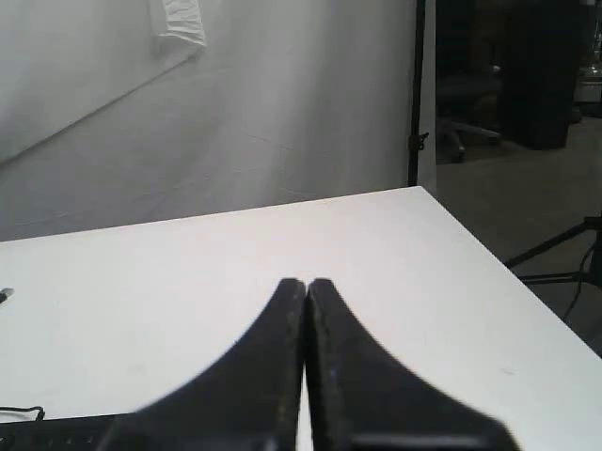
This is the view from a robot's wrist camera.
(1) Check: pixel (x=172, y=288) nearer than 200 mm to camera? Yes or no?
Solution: No.
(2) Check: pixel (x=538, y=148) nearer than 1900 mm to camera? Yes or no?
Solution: No.
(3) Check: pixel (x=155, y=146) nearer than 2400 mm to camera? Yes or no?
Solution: Yes.
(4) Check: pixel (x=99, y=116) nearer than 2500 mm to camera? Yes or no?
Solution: Yes.
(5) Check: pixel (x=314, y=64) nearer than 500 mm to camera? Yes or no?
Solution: No.
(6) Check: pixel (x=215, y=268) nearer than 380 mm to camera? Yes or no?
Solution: No.
